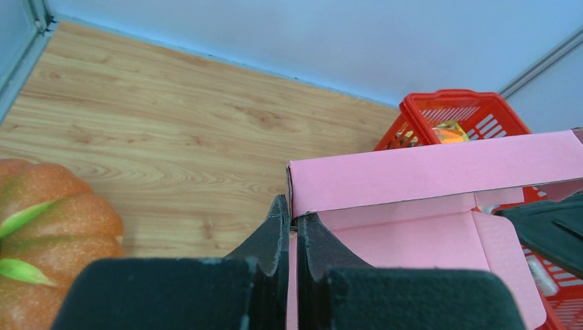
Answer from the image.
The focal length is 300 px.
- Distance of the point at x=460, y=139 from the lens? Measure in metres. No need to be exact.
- 0.55 m
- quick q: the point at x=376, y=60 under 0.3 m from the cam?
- No
